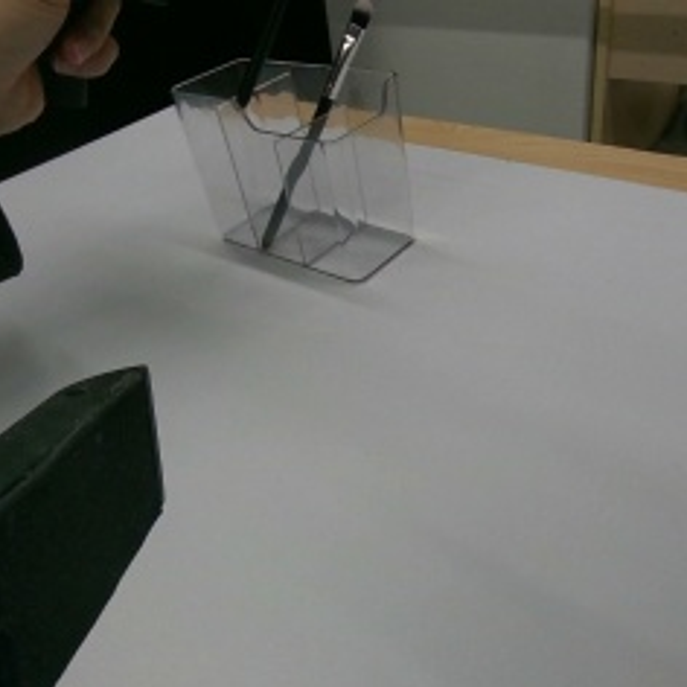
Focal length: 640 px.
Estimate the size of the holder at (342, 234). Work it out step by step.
Actual size: about 12.2 cm
Opposite edges: (281, 63), (306, 265)
Size in the image = sqrt((306 - 281)^2 + (265 - 63)^2) = 204 px
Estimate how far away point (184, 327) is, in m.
0.354
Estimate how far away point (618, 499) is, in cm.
23.4
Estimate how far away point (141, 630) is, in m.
0.216
